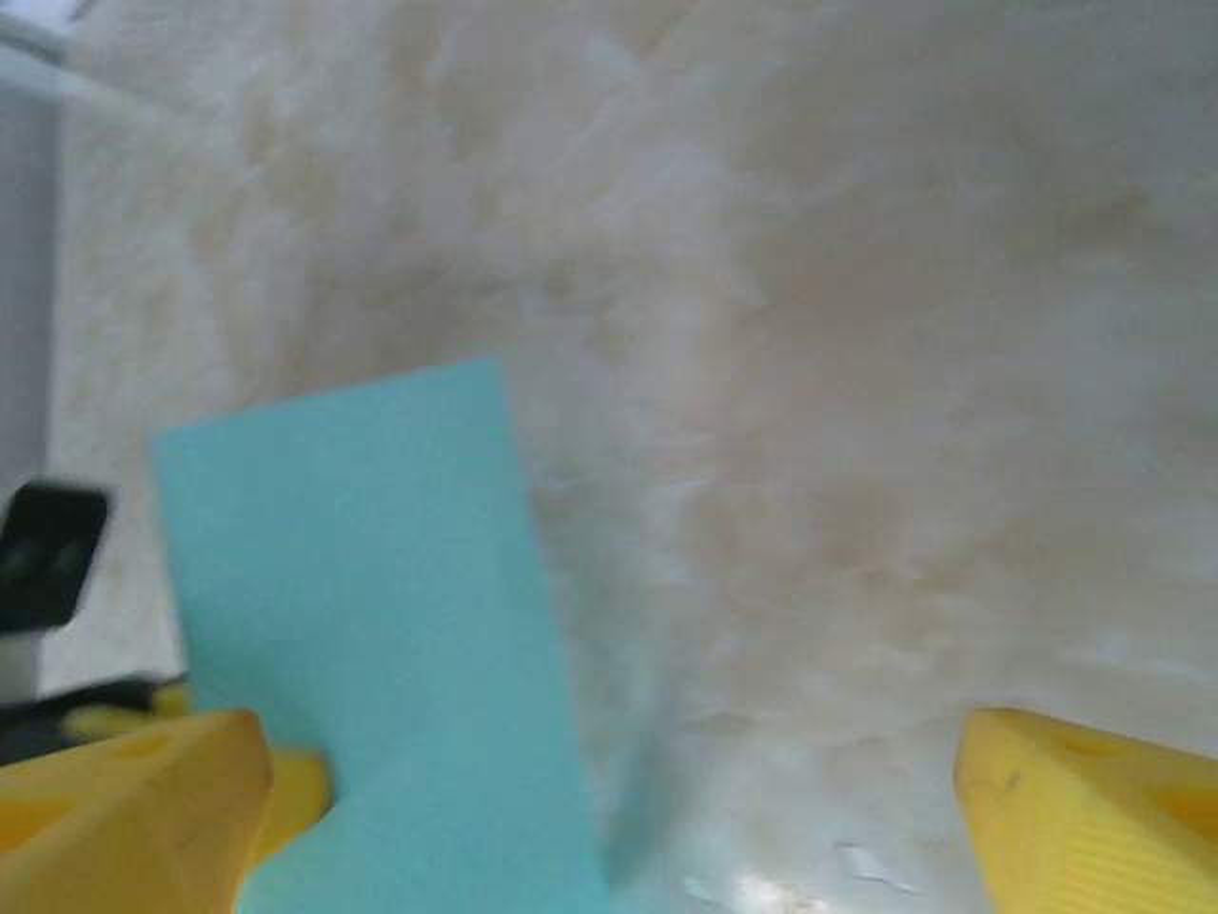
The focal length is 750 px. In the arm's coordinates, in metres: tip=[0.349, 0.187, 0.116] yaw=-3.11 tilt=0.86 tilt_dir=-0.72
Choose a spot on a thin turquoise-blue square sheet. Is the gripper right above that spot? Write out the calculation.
Thin turquoise-blue square sheet: pixel (356, 566)
Spot straight below the gripper: (905, 647)
Error right in the image ≈ -0.112 m
Error up in the image ≈ 0.020 m
Image right, in the arm's axes = (cos(yaw), sin(yaw)) = (cos(-3.11), sin(-3.11)) = (-1.000, -0.032)
Image up, in the arm's axes = (-sin(yaw), cos(yaw)) = (0.032, -1.000)
Move = error right × image right + error up × image up = -0.112 × (-1.000, -0.032) + 0.020 × (0.032, -1.000) = (0.113, -0.016) m
New position = tip + move = (0.349, 0.187) + (0.113, -0.016) = (0.462, 0.171) m
Distance to move = √(0.113² + (-0.016)²) = 0.114 m
Lined up (within 0.02 m)? 0.114 ≥ 0.02, so no
